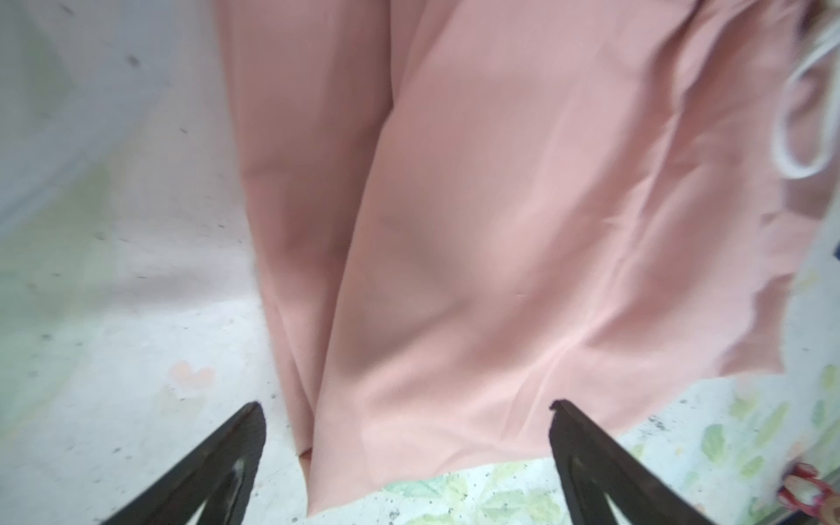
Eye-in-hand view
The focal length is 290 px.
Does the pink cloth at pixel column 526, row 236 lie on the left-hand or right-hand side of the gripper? right
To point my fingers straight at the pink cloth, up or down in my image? up
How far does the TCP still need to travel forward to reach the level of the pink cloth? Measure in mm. 26 mm
